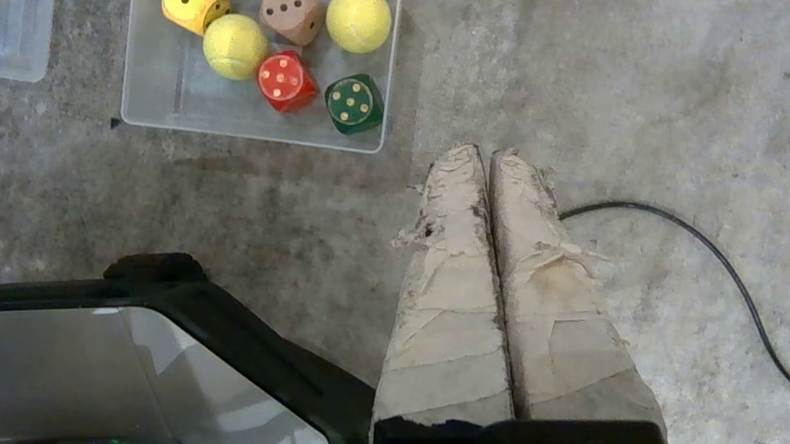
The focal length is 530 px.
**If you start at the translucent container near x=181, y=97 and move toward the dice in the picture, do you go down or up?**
Up

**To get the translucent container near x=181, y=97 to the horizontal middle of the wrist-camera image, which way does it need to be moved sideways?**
Right

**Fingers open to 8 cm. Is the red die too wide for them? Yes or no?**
No

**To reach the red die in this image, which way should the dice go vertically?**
Down

